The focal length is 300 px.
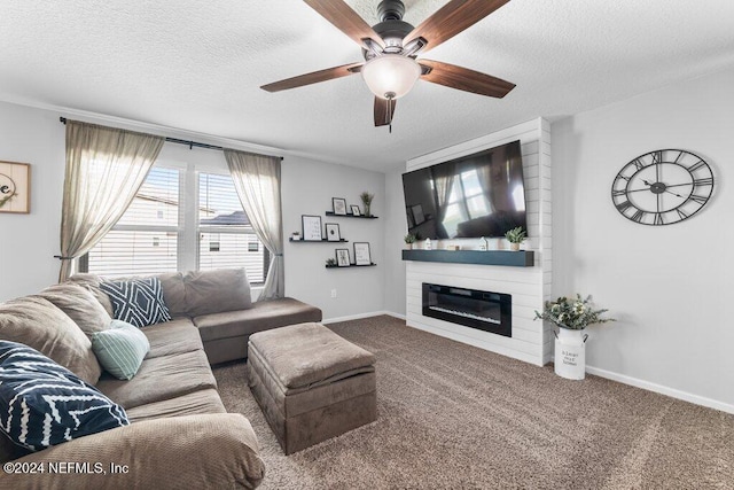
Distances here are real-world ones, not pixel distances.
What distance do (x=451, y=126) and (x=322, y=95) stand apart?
1459 millimetres

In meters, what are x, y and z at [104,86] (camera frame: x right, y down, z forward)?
(-2.08, -1.25, 2.35)

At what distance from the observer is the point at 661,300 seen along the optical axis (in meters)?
2.41

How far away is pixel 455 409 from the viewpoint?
214 centimetres

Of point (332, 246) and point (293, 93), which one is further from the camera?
point (332, 246)

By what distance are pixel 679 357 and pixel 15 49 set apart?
518 centimetres

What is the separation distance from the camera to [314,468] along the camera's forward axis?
157 cm

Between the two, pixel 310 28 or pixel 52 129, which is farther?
pixel 52 129

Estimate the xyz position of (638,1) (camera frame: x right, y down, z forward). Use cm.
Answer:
(139, -125, 152)

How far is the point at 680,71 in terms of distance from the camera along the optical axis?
2166 mm

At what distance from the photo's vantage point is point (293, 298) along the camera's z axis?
13.0 feet

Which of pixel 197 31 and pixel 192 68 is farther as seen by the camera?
pixel 192 68

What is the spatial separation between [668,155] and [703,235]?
674 mm

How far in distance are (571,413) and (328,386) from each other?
5.65 feet

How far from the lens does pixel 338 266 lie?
4.53m

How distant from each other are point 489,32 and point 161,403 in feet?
8.80

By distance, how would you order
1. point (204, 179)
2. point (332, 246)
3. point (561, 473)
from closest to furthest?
point (561, 473) → point (204, 179) → point (332, 246)

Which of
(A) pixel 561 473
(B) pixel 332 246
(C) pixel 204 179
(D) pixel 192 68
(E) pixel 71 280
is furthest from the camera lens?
(B) pixel 332 246

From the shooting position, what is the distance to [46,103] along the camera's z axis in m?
2.66

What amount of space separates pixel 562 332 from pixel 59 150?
4976 millimetres

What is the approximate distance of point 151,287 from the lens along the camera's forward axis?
113 inches

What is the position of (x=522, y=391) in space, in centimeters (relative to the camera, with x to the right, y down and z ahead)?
(125, 118, 239)

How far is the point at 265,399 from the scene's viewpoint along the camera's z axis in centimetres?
198
